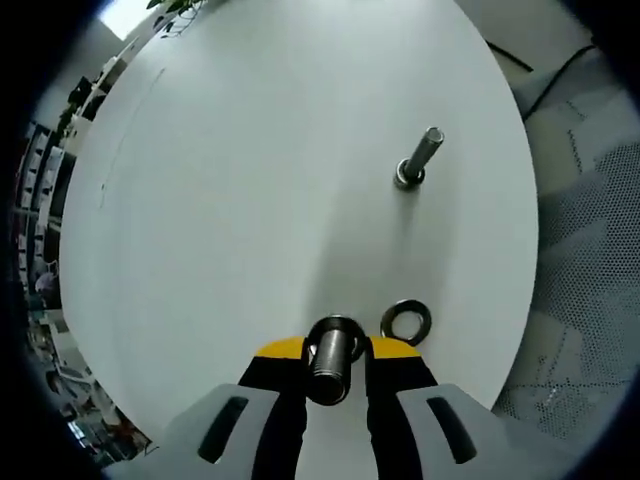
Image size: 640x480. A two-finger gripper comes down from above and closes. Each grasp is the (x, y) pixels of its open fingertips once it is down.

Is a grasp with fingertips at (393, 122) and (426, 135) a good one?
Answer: No

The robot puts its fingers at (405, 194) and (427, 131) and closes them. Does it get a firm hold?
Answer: Yes

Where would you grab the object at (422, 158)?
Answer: [[419, 193], [420, 132]]

